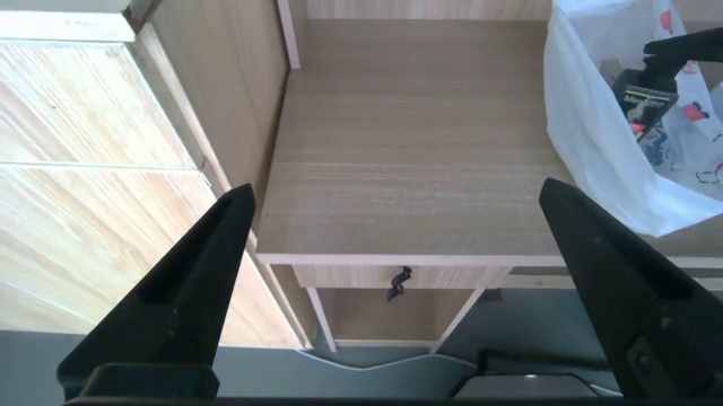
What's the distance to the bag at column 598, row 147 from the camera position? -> 39.9cm.
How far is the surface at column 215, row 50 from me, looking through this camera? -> 32.7cm.
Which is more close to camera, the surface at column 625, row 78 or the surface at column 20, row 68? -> The surface at column 20, row 68.
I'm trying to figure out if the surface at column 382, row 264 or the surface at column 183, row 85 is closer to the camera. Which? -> The surface at column 183, row 85.
